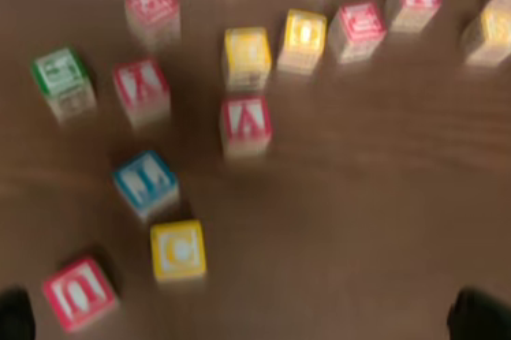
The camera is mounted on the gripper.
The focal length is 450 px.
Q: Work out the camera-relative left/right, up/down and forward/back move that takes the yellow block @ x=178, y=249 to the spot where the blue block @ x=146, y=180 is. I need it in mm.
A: Left by 21 mm, up by 40 mm, forward by 11 mm
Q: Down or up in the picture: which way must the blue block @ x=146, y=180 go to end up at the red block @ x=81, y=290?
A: Down
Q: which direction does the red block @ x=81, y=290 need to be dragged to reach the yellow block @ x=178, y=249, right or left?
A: Right
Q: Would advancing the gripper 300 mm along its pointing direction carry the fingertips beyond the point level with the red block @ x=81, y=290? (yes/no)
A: Yes
